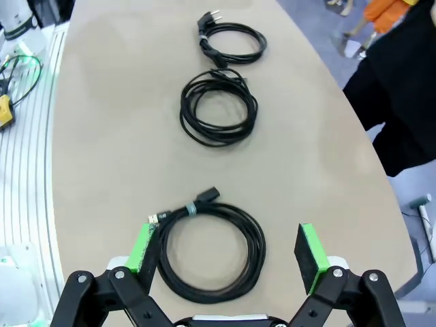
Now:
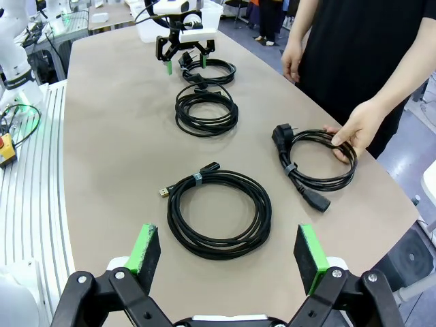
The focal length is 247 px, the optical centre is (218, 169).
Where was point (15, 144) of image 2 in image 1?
[13, 103]
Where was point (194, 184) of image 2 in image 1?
[187, 216]
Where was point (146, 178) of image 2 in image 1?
[137, 195]
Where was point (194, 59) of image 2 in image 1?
[218, 22]
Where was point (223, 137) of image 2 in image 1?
[233, 149]
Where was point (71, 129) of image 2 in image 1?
[62, 111]
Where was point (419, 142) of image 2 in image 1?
out of view
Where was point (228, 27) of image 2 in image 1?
out of view
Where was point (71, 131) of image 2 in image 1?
[61, 114]
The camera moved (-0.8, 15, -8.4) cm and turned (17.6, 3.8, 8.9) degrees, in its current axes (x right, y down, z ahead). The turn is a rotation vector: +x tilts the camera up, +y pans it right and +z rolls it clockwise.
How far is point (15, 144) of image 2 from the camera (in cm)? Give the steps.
Match in image 1: (13, 103)
Lens distortion: too large to triangulate
Estimated depth ≈ 63.7 cm
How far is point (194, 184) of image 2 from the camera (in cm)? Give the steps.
Match in image 1: (187, 216)
Lens distortion: small
Without the rotation = (187, 216) rotated by (-17.6, -3.8, -8.9) degrees = (180, 310)
Parallax in y = 310 − 184 = 126 px
Pixels from centre = 310 − 169 = 141 px
Depth = (focal length × move down − pixels from centre × move ahead) ÷ parallax = (247 × 15 − 141 × (-8.4)) ÷ 126 = (3705 − (-1184.4)) ÷ 126 = 4889.4 ÷ 126 = 38.8 cm
